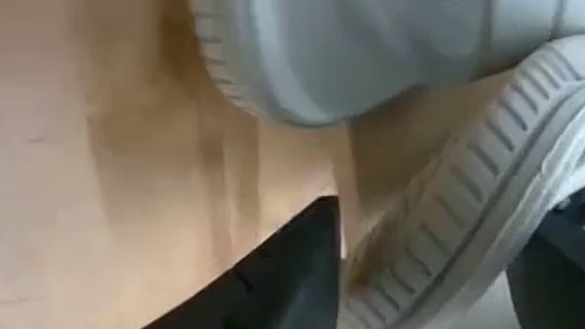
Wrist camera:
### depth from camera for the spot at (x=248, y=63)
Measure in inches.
5.2 inches

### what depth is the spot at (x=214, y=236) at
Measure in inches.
8.7 inches

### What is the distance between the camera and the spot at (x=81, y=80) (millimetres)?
172 millimetres

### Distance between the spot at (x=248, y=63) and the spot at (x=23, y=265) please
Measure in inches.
3.9 inches

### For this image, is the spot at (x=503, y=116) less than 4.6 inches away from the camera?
yes

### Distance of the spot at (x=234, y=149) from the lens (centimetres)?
21.3 centimetres

